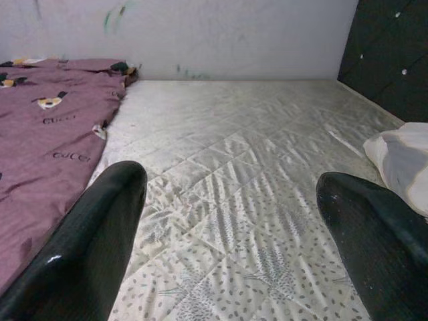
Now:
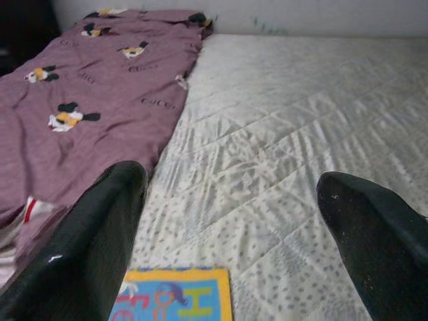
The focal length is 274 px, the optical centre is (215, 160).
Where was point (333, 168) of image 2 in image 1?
[243, 209]
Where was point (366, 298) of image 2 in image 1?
on the gripper
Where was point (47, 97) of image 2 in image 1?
out of view
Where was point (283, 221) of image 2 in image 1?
[192, 271]
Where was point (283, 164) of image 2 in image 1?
[195, 209]
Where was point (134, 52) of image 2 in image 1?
[51, 103]
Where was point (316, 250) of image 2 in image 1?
[222, 297]
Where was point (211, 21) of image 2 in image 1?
[135, 69]
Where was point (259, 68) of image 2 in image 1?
[180, 113]
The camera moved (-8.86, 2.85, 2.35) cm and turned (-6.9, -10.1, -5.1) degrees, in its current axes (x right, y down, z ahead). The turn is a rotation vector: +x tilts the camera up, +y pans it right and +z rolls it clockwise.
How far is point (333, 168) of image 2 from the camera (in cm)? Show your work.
Match in image 1: (243, 209)
Lens distortion: small
Without the rotation = (243, 209) rotated by (6.9, 10.1, 5.1) degrees = (289, 181)
Disparity in x = 289 − 333 = -44 px
Pixels from centre = 289 − 215 = 74 px
Depth = (focal length × move right − pixels from centre × move ahead) ÷ disparity = (274 × (-8.86) − 74 × 2.35) ÷ (-44) = (-2427.64 − 173.9) ÷ (-44) = -2601.54 ÷ (-44) = 59.1 cm
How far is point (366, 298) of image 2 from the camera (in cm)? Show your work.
Match in image 1: it moves with the camera, so can't triangulate
Depth ≈ 7.1 cm
